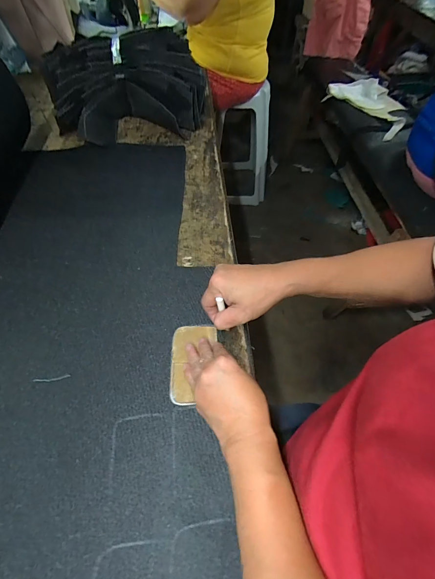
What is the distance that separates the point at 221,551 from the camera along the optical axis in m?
0.27

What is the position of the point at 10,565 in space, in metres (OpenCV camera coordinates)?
(-0.184, 0.246, 0.264)

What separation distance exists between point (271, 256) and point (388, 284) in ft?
4.40

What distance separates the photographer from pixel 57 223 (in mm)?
517

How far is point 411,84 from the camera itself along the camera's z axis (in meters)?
1.93

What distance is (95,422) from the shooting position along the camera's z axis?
1.087 feet

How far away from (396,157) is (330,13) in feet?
3.17

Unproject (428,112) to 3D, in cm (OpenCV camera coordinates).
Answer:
(63.8, -53.7, 89.4)

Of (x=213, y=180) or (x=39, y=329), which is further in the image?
(x=213, y=180)

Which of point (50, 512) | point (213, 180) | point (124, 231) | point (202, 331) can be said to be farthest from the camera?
point (213, 180)

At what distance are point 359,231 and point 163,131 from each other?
4.113 feet

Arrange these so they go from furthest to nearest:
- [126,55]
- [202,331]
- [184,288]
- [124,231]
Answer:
[126,55] → [124,231] → [184,288] → [202,331]

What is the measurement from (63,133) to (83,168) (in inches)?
6.72

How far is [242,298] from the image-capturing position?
1.071 ft

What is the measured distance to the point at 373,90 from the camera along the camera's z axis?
1.28 metres

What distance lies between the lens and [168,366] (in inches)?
14.59

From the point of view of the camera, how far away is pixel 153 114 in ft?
2.35

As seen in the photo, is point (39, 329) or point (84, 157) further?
point (84, 157)

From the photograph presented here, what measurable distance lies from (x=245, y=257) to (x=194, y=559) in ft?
4.69

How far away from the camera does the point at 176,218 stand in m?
0.53

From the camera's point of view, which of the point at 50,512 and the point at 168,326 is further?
the point at 168,326

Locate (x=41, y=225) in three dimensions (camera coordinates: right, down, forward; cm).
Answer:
(-30.6, -11.1, 51.4)

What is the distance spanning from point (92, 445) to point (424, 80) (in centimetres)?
268.6
